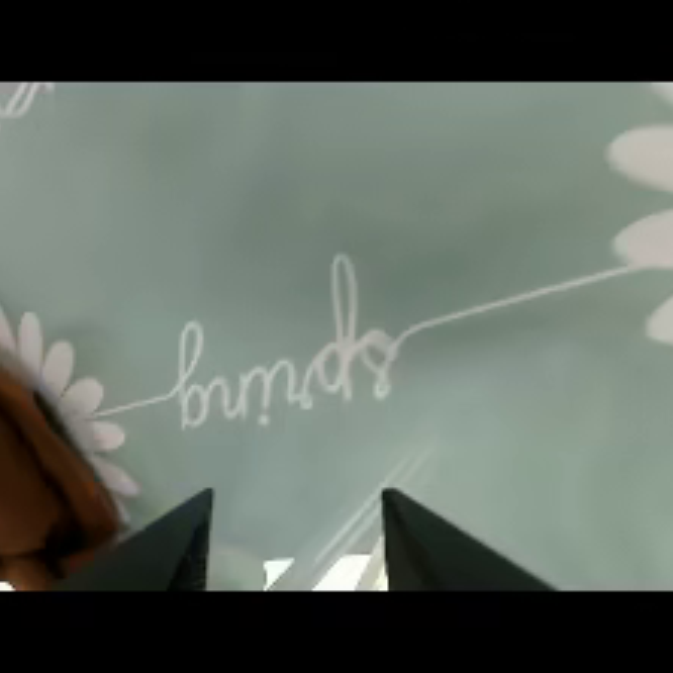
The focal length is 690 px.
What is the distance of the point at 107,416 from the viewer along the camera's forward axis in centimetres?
28.7

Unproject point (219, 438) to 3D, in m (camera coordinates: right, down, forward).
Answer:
(-0.044, 0.039, 0.260)

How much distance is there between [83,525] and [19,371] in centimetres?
7.6

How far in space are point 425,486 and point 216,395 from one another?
8.3 cm

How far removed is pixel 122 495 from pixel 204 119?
17.1 centimetres

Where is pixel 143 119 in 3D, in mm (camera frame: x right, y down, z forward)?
(-63, -71, 229)

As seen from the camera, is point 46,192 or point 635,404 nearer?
point 635,404

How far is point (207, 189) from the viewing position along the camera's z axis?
0.740ft

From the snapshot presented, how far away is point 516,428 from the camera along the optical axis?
0.668 feet

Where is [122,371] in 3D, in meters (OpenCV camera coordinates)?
(-0.086, 0.014, 0.273)

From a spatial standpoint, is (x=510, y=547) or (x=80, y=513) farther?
(x=80, y=513)

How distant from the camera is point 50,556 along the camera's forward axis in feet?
1.009

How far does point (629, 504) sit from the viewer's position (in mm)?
196

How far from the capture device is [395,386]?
21.8cm

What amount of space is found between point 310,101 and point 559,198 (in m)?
0.073

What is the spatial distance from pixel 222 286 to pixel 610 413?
4.98 inches

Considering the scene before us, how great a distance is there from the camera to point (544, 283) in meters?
0.187

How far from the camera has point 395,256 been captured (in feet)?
0.667

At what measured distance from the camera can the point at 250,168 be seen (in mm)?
216

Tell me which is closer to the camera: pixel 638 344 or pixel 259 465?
pixel 638 344

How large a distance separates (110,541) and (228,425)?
0.100 metres
